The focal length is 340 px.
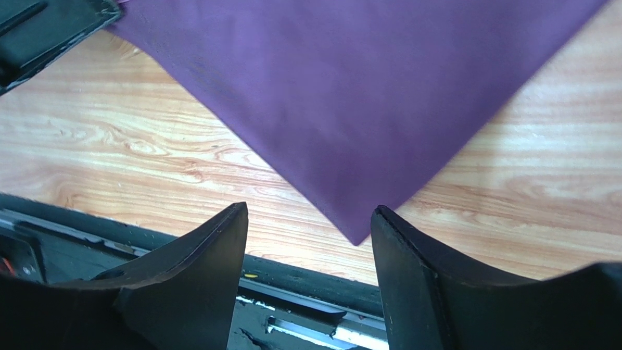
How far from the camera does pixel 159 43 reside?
223 mm

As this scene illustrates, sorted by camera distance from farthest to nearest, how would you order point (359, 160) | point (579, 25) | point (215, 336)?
1. point (359, 160)
2. point (579, 25)
3. point (215, 336)

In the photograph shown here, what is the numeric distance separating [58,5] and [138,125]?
9.1 cm

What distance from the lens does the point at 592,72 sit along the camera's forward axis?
0.136 meters

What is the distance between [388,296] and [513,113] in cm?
10.3

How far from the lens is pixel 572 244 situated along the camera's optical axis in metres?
0.158

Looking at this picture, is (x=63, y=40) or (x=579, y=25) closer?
(x=579, y=25)

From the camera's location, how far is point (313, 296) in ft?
0.799

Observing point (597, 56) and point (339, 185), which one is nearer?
point (597, 56)

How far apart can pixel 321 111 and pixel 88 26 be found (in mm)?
151

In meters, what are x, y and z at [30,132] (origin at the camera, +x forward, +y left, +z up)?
(0.322, 0.274, 0.042)

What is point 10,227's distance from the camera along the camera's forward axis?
39.0cm

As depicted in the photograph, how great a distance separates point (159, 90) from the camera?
236mm

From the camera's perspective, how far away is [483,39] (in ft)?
0.485

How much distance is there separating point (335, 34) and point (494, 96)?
3.27 inches

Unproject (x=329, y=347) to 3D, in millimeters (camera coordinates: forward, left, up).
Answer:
(239, -13, -123)

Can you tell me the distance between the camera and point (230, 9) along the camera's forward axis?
194 mm

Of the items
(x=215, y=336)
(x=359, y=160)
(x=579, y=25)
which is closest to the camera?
(x=215, y=336)

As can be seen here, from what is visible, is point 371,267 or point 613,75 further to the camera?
point 371,267

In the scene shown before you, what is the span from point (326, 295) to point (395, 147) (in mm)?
121

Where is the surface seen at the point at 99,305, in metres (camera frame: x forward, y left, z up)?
(0.048, 0.031, -0.019)

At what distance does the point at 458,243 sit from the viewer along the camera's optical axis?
180 mm

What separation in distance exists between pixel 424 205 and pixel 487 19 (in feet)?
0.307
